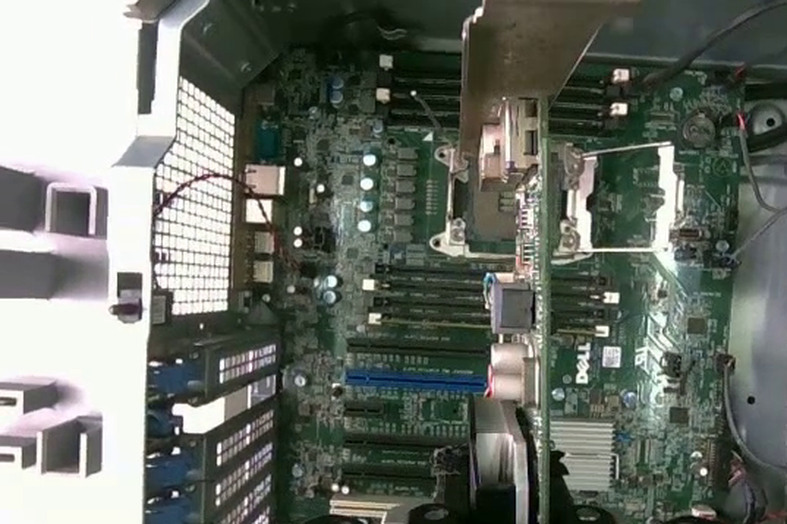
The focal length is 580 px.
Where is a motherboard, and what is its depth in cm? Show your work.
Position in the image: (383, 255)
Edge pixels: (256, 287), (730, 291)
Size in the image = √((730 − 256)² + (291 − 287)²) = 474 px
Real size ≈ 29.9 cm
Distance from the camera = focal length × real size ÷ size in the image = 580 × 29.9 ÷ 474 = 36.6 cm
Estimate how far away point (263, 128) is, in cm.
35.4
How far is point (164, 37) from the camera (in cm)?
23.0
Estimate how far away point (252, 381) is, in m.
0.321
